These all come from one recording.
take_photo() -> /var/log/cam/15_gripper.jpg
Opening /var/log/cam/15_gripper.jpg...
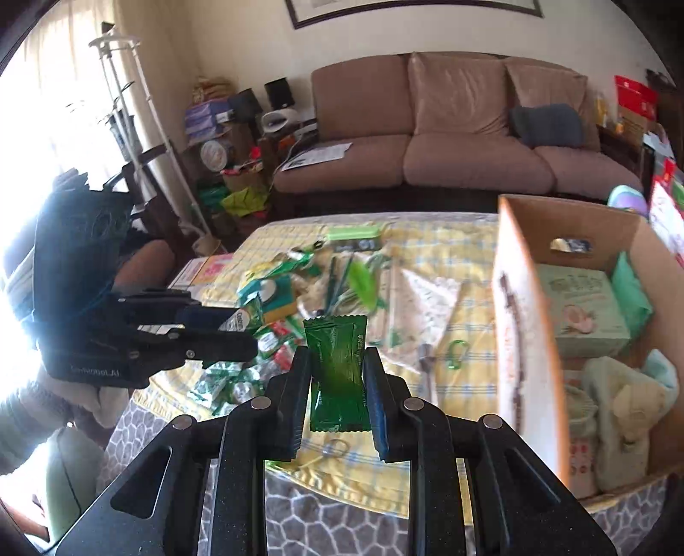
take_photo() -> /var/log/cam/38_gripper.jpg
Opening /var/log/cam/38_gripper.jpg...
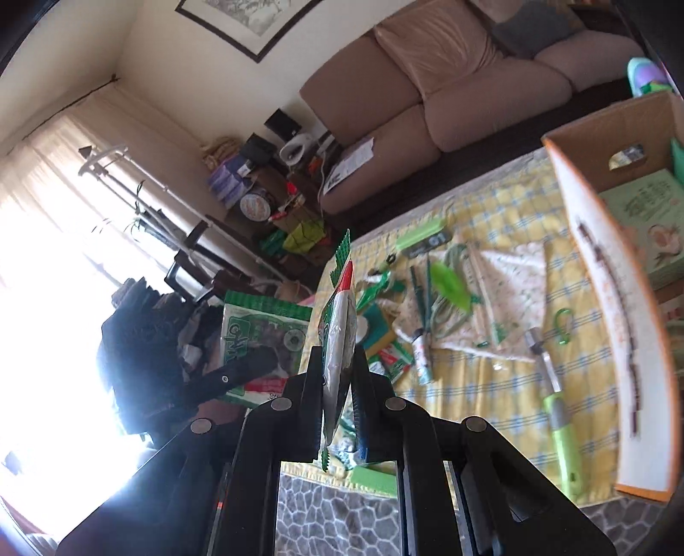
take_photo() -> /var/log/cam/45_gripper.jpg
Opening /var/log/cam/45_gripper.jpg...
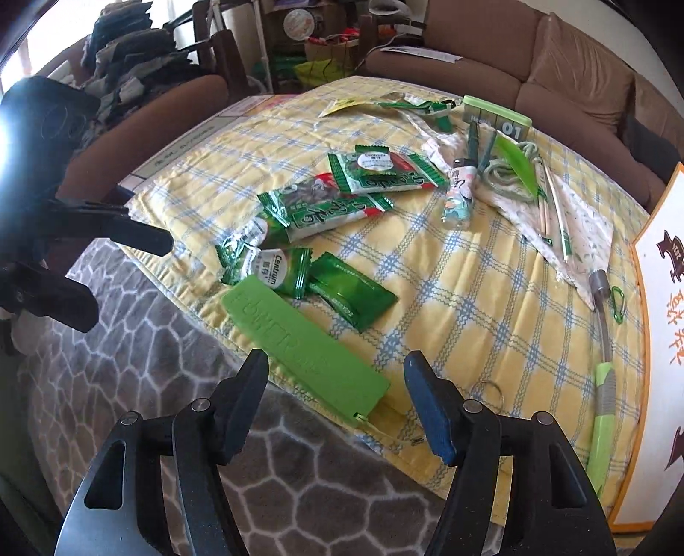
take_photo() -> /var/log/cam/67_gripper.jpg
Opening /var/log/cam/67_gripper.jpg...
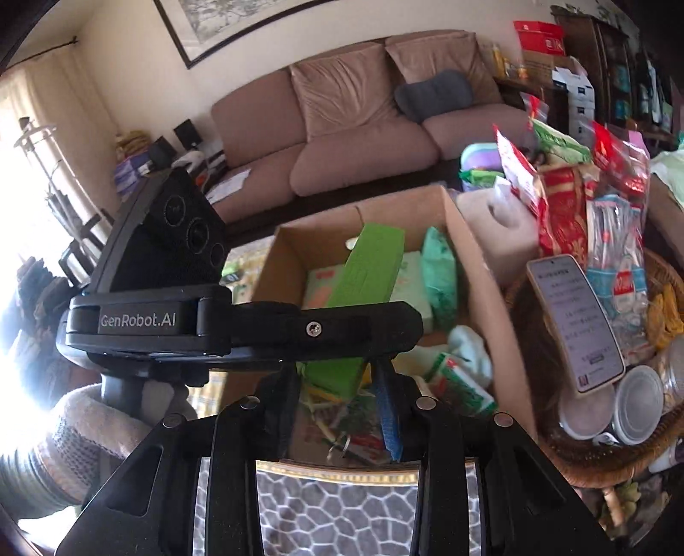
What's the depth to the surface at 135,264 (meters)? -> approx. 0.094 m
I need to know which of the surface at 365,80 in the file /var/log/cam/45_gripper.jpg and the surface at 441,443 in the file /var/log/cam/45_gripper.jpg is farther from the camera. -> the surface at 365,80 in the file /var/log/cam/45_gripper.jpg
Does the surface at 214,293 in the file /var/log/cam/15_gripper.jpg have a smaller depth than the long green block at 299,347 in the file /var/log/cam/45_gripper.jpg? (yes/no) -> no
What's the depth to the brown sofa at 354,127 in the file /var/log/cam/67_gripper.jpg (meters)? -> approx. 1.212 m
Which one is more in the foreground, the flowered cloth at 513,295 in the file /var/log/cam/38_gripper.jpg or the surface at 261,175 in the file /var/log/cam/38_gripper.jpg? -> the flowered cloth at 513,295 in the file /var/log/cam/38_gripper.jpg
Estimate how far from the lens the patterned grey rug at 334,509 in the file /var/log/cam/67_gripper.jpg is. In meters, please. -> approx. 0.239 m
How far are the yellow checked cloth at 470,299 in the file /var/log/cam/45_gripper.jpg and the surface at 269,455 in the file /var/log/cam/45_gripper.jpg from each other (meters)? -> approx. 0.144 m
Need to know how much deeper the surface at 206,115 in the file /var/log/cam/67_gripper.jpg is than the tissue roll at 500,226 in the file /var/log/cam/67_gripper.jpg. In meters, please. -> approx. 1.106 m
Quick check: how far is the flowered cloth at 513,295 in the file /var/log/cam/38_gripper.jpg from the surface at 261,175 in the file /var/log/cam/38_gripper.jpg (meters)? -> approx. 1.772 m
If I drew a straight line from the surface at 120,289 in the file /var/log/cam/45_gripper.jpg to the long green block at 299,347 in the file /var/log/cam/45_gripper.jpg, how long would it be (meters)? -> approx. 0.176 m
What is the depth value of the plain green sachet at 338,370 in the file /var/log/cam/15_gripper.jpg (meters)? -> approx. 0.115 m
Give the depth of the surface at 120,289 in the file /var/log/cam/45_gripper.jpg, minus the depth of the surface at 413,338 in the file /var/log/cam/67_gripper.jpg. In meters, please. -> 0.076 m
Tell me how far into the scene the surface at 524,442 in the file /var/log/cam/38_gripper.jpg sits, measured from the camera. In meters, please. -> approx. 0.179 m
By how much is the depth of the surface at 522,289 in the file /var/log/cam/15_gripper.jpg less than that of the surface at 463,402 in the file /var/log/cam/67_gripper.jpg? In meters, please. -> 0.043 m
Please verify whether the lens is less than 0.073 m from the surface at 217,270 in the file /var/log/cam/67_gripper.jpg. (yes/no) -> no
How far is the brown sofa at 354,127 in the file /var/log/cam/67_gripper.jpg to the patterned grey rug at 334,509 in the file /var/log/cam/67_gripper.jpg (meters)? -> approx. 1.472 m
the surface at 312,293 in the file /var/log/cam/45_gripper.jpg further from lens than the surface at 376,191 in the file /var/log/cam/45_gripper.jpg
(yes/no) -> no
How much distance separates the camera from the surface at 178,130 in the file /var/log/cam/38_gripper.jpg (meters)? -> approx. 1.626 m
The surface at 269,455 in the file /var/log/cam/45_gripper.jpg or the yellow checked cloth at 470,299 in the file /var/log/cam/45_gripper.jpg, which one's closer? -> the surface at 269,455 in the file /var/log/cam/45_gripper.jpg
